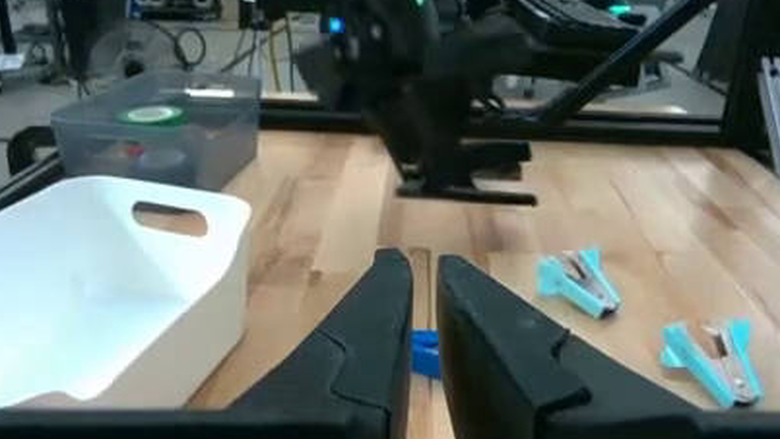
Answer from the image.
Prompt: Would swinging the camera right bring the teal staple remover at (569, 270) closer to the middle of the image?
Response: yes

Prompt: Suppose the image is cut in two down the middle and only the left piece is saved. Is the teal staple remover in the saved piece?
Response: no

